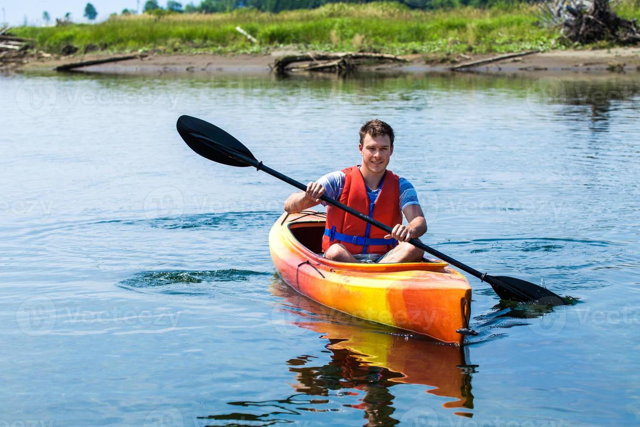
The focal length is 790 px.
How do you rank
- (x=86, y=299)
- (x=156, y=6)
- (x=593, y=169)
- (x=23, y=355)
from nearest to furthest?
(x=23, y=355) < (x=86, y=299) < (x=593, y=169) < (x=156, y=6)

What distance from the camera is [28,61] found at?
103 feet

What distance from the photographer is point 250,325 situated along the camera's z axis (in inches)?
205

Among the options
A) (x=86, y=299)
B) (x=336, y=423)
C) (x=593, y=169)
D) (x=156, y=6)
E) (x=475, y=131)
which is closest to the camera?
(x=336, y=423)

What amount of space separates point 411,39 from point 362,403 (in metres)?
25.9

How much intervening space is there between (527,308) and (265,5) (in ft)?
201

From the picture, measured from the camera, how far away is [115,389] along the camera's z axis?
13.9 feet

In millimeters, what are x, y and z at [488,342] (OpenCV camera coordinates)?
(1035, 792, 4846)

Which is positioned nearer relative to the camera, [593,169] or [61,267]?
[61,267]

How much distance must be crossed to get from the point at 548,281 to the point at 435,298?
67.6 inches

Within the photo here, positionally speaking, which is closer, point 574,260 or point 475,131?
point 574,260

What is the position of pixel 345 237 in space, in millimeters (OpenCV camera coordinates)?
(183, 167, 5627)

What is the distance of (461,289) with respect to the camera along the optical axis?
4679 mm

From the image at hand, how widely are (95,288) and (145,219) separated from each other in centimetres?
220

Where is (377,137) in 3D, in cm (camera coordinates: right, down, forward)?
(38, -50, 525)

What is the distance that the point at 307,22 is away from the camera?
2939 centimetres

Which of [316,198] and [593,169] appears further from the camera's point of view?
[593,169]

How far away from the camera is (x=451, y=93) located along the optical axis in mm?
18919

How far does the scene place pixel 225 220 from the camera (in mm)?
8138

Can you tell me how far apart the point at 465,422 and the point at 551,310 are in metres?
1.93

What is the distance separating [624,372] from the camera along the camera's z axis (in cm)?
433

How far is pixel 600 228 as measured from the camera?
7562mm

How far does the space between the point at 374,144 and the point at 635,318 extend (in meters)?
2.06
